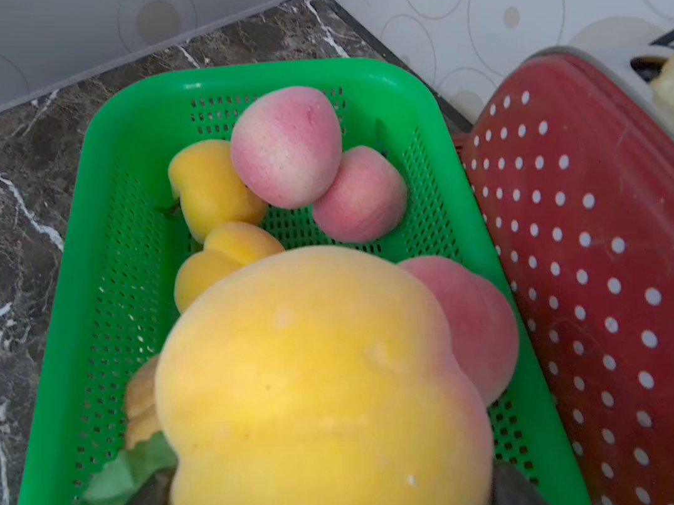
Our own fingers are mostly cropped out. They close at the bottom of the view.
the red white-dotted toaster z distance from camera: 7 inches
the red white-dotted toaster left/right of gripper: right
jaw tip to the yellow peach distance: 1 inch
